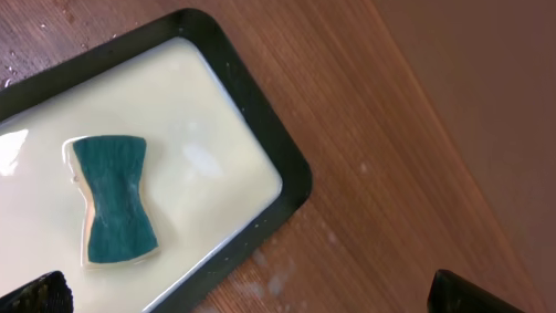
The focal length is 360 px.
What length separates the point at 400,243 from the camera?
41.6 cm

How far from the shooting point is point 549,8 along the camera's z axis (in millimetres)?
356

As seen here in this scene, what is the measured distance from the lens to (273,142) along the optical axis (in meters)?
0.324

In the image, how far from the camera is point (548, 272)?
0.514 m

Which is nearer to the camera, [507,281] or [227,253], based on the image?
[227,253]

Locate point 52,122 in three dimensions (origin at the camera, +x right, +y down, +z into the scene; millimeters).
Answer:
(-165, -25, 250)

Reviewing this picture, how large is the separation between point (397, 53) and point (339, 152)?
174mm

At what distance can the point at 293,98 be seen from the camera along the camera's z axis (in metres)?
0.375

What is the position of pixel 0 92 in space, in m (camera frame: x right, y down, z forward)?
(-0.169, -0.039, 0.205)

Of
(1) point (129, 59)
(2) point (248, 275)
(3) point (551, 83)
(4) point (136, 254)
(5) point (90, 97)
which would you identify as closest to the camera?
(4) point (136, 254)

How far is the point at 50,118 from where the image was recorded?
25.0 cm

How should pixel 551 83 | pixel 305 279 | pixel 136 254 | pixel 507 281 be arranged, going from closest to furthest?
pixel 136 254 < pixel 305 279 < pixel 551 83 < pixel 507 281

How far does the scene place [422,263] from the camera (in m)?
0.428

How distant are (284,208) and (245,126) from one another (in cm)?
8.3

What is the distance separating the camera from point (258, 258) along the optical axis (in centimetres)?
32.0

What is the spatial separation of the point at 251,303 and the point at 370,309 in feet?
0.462

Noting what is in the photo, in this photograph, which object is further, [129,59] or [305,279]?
[305,279]

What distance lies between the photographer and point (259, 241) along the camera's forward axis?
12.25 inches

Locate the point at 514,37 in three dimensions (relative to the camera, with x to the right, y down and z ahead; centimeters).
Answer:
(24.2, -12.2, 38.7)

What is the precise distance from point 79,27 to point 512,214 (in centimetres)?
55.5

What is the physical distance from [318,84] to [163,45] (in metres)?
0.171

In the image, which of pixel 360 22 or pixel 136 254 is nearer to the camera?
pixel 136 254

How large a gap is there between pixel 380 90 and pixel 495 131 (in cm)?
14.9
